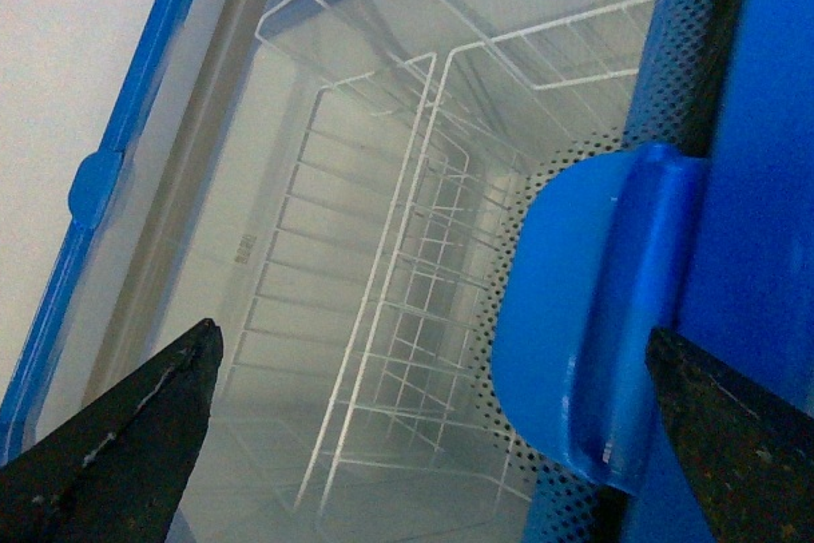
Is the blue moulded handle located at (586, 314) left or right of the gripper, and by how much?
Best guess: 3.4 centimeters right.
